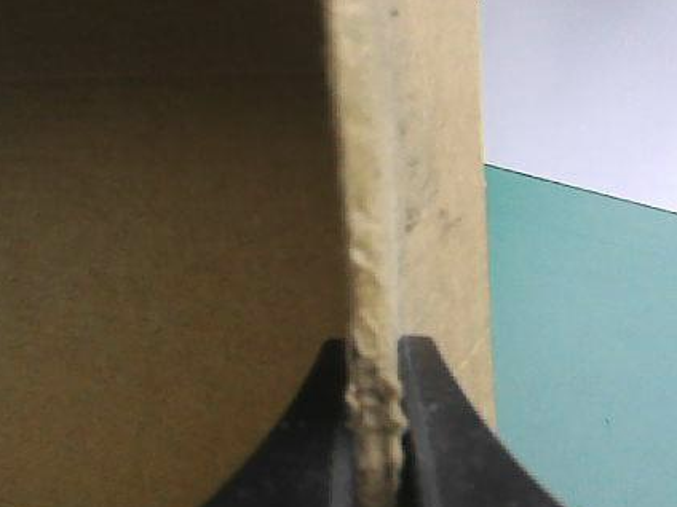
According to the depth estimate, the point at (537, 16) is 2.34 m from the camera.
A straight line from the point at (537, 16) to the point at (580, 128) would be 0.51 m long.
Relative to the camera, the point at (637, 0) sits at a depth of 2.35 m.
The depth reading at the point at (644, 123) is 2.01 m.
